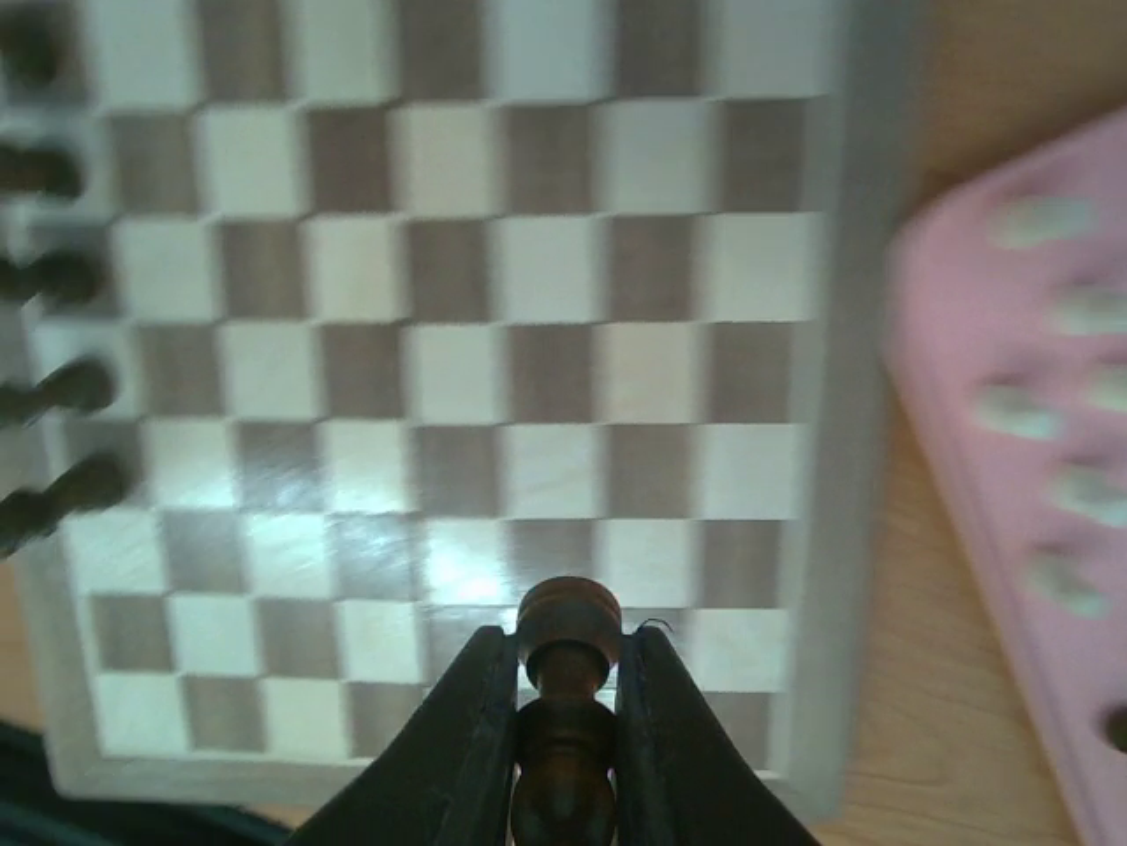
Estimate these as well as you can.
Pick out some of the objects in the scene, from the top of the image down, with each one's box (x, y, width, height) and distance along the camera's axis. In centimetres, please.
1. checkered chessboard: [0, 0, 838, 802]; 20.5 cm
2. pink tray: [891, 111, 236, 735]; 20.7 cm
3. white chess piece: [991, 196, 103, 54]; 19.9 cm
4. dark chess piece: [0, 250, 104, 58]; 19.7 cm
5. white chess piece: [1051, 286, 76, 51]; 20.5 cm
6. dark chess piece: [0, 358, 114, 69]; 20.5 cm
7. white chess piece: [974, 384, 88, 57]; 21.7 cm
8. dark chess piece: [0, 453, 130, 106]; 21.4 cm
9. white chess piece: [1050, 464, 77, 63]; 22.8 cm
10. white chess piece: [1025, 550, 86, 69]; 23.2 cm

